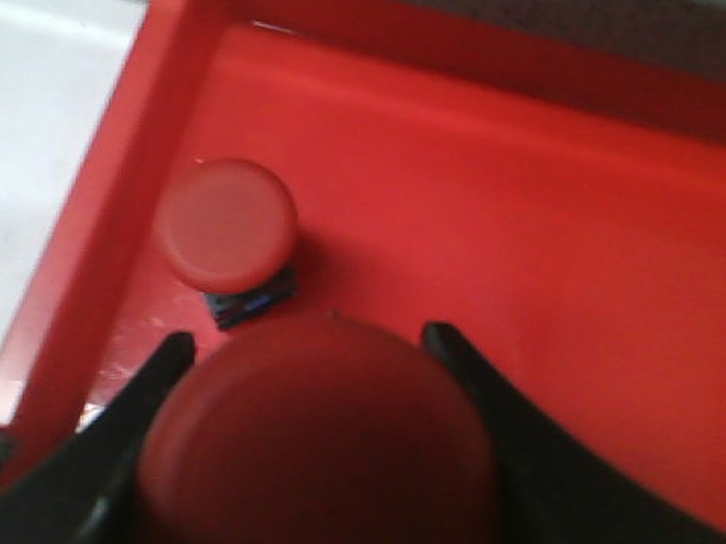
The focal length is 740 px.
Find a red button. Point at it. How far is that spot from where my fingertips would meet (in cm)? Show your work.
Where the fingertips would meet: at (324, 386), depth ~ 11.7 cm
Red button: at (227, 213), depth ~ 20.0 cm
Ahead = object depth - fingertip depth = 20.0 - 11.7 = 8.3 cm
Right of the fingertips ~ -2.4 cm
Down from the fingertips ~ -2.3 cm
Straight-line distance = sqrt(ahead**2 + right**2 + down**2) = sqrt(8.3**2 + (-2.4)**2 + (-2.3)**2) = 8.9 cm
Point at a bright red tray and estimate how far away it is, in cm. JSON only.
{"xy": [577, 206], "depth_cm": 28.6}
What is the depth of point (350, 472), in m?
0.077
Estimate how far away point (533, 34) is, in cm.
24.9
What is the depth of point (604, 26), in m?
0.235
